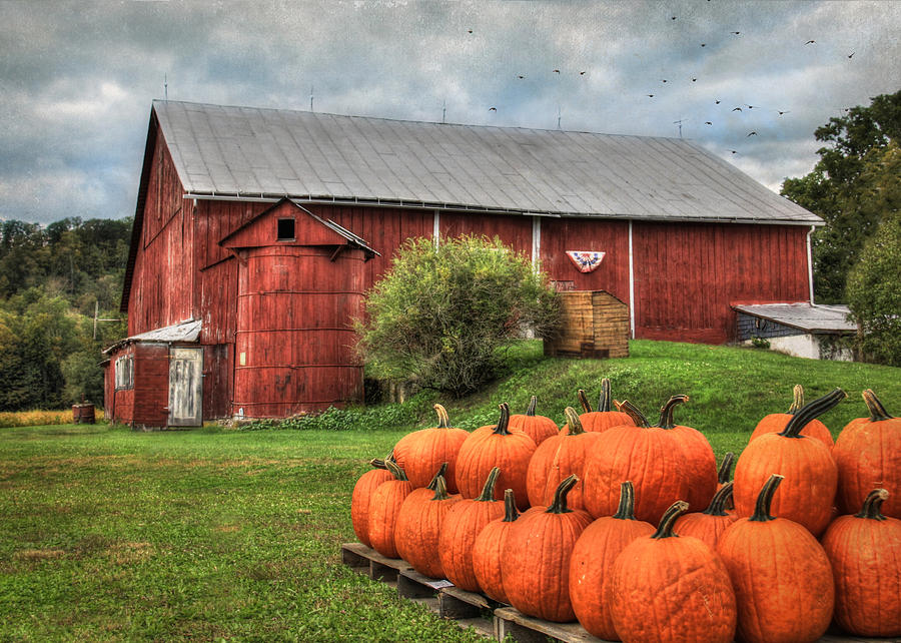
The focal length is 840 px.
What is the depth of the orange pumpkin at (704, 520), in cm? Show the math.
Edges: (732, 482), (694, 537)
Actual size ≈ 31.1 cm
Size in the image = sqrt((732 - 694)^2 + (537 - 482)^2) = 67 px
Distance = focal length * actual size / size in the image = 840 * 31.1 / 67 = 389.9 cm
